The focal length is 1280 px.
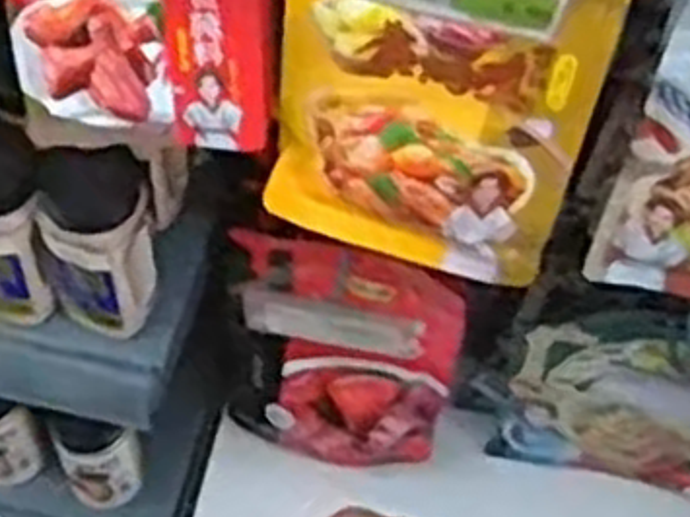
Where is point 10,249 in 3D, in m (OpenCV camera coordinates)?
(-0.192, -0.005, 0.730)

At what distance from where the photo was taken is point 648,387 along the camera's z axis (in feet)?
2.853

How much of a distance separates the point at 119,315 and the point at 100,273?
0.053 m

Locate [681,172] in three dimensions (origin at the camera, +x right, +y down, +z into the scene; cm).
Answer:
(16.6, -4.3, 62.8)

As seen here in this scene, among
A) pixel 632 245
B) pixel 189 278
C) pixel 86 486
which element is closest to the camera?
pixel 632 245

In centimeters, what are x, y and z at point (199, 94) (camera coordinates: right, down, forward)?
(-7.3, -8.2, 63.7)

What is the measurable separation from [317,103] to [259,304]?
0.520ft

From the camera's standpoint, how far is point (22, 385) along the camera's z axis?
831 millimetres

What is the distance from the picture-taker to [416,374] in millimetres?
908

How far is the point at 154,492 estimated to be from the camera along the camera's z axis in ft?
3.297

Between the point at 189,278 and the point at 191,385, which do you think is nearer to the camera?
the point at 189,278

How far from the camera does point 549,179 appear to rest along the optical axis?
0.638 metres

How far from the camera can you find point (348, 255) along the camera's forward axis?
0.833 m

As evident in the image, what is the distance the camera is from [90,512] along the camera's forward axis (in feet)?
3.227

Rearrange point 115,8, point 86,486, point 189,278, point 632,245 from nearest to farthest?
point 115,8 < point 632,245 < point 189,278 < point 86,486

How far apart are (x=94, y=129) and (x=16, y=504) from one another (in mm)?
422

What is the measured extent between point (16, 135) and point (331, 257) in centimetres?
22.3

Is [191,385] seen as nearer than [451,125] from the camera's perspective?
No

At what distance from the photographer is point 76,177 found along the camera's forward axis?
2.353 ft

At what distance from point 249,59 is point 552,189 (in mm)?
165

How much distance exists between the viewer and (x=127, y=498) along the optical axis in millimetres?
976

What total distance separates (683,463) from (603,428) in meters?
0.082
